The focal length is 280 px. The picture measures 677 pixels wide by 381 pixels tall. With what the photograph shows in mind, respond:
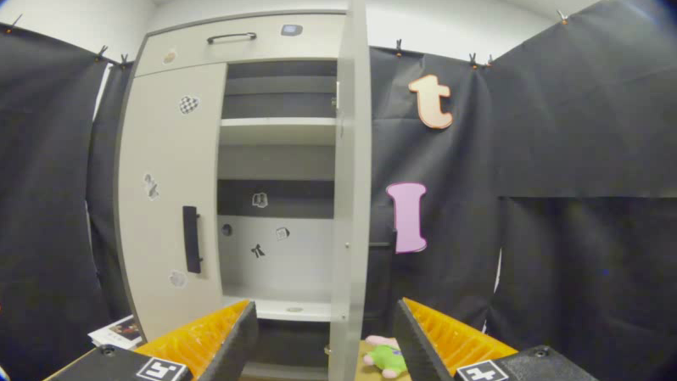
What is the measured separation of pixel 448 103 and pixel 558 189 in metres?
0.643

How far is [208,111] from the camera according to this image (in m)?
0.488

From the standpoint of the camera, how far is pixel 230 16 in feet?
1.678

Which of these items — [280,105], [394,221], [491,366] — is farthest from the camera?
[394,221]

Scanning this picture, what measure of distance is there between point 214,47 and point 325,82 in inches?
12.09

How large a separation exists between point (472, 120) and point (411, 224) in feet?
2.046

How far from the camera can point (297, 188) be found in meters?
0.854

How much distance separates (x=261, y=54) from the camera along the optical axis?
0.505m

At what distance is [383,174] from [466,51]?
0.945 m

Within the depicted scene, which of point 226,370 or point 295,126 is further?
point 295,126

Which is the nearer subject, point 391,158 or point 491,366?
point 491,366

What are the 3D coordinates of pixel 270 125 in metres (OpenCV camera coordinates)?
(-0.134, -0.148, 0.513)

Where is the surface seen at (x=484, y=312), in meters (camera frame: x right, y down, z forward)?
(0.732, 0.669, 1.071)

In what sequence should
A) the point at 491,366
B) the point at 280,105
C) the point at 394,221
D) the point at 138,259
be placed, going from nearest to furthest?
the point at 491,366 → the point at 138,259 → the point at 280,105 → the point at 394,221

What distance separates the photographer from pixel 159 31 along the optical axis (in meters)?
0.485

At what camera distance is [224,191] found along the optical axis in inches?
32.99

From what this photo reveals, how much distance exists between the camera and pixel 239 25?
0.507 m

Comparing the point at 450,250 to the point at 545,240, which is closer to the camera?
the point at 545,240

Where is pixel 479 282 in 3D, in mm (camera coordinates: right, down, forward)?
(665, 479, 1075)

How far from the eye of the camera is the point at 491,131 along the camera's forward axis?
1.108 metres

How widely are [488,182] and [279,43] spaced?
1.038 metres

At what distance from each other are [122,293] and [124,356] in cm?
126.7

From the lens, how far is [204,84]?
490 millimetres
